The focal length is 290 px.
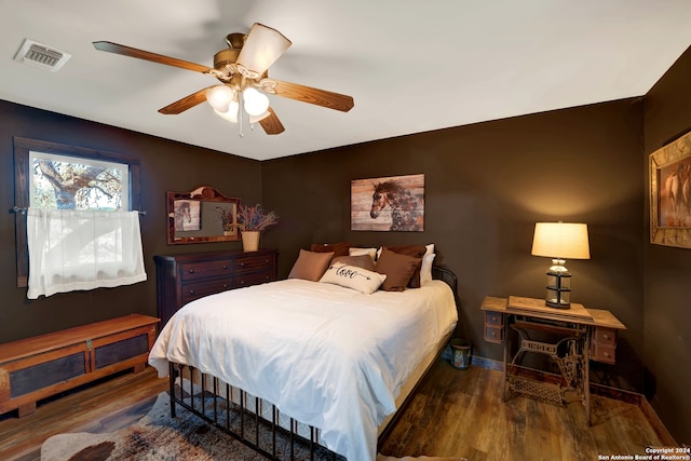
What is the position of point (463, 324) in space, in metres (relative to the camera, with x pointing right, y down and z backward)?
(1.25, 0.99, -3.06)

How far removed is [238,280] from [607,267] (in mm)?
3902

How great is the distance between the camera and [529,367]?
2.72 meters

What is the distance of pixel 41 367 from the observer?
225cm

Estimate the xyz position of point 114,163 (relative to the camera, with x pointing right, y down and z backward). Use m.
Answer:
(-2.49, -0.72, -3.12)

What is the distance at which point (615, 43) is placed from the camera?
1694 mm

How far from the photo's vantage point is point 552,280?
2.46 m

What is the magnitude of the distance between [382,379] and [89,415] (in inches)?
91.6

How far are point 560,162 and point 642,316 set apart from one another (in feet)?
4.64

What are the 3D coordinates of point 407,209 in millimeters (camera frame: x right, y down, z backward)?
(732, -242, -3412)

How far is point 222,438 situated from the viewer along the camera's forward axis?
6.28 feet

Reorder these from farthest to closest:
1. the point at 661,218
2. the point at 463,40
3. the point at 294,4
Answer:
the point at 661,218 → the point at 463,40 → the point at 294,4

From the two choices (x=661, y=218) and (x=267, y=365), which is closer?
(x=267, y=365)

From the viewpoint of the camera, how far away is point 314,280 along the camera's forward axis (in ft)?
10.1

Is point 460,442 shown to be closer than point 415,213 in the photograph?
Yes

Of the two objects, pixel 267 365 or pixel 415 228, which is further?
pixel 415 228

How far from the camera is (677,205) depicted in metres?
1.77

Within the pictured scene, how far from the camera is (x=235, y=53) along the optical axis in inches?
62.9

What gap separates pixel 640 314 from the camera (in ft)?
7.66

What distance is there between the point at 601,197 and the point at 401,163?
6.21 feet

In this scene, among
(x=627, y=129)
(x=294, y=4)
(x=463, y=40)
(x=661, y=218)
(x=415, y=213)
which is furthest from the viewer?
(x=415, y=213)

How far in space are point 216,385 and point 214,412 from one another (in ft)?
0.72

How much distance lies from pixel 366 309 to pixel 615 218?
225 cm
